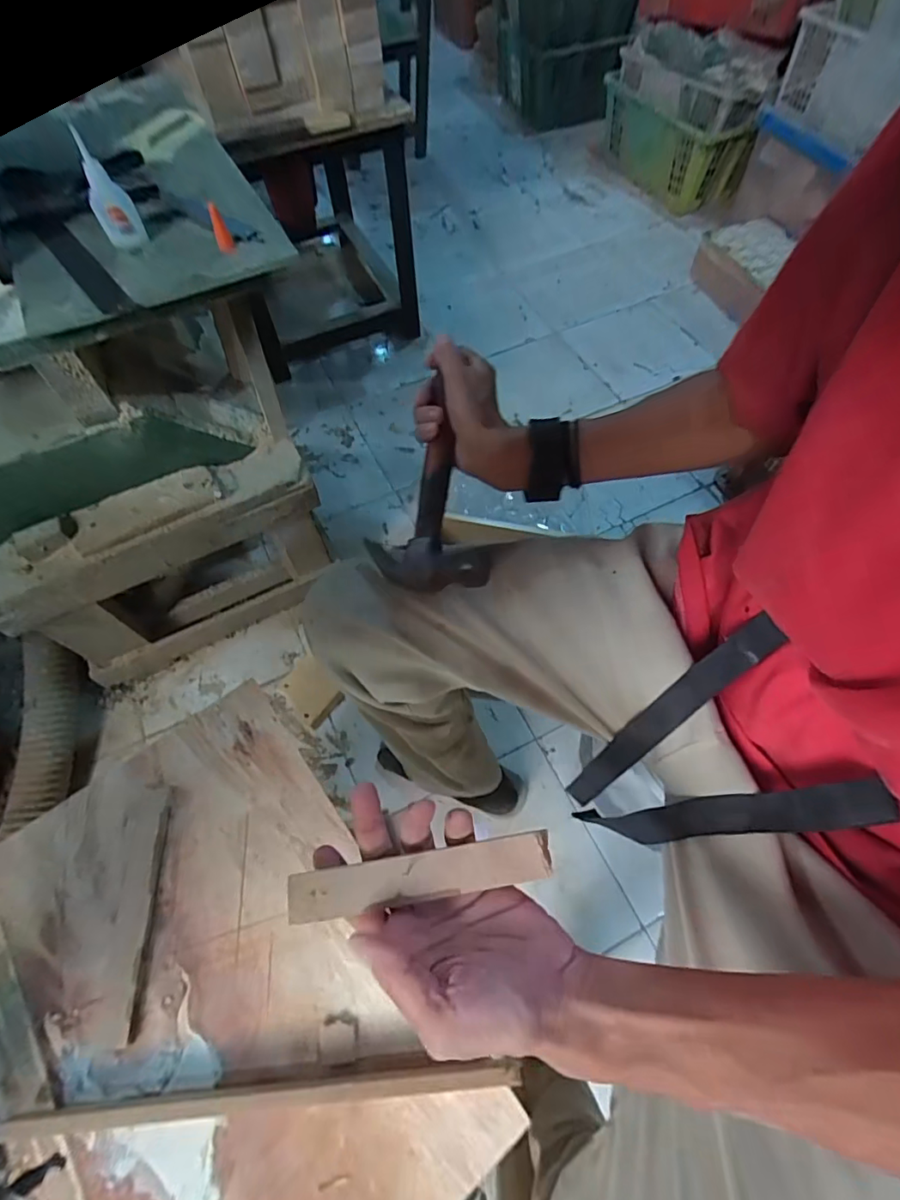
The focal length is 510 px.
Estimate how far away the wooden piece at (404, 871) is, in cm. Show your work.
Edge pixels: (286, 902), (550, 856)
Real size ~ 14.6 cm
Size in the image = sqrt((550 - 286)**2 + (902 - 856)**2) = 268 px
Depth = focal length * real size / size in the image = 510 * 14.6 / 268 = 27.8 cm
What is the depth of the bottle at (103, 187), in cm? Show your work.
Edge pixels: (68, 124), (139, 248)
Real size ~ 12.7 cm
Size in the image = sqrt((139 - 68)**2 + (248 - 124)**2) = 143 px
Depth = focal length * real size / size in the image = 510 * 12.7 / 143 = 45.3 cm
